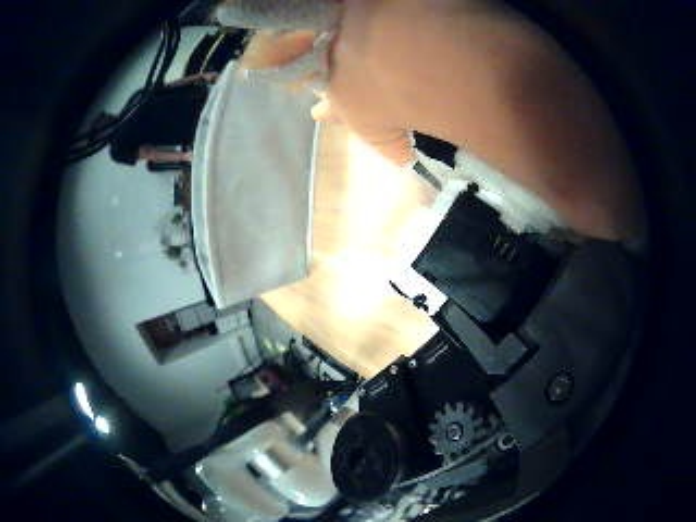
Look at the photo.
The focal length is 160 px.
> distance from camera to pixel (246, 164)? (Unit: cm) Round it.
About 16 centimetres
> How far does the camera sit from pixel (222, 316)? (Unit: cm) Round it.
About 240 centimetres
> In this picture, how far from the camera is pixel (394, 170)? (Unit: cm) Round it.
About 17 centimetres
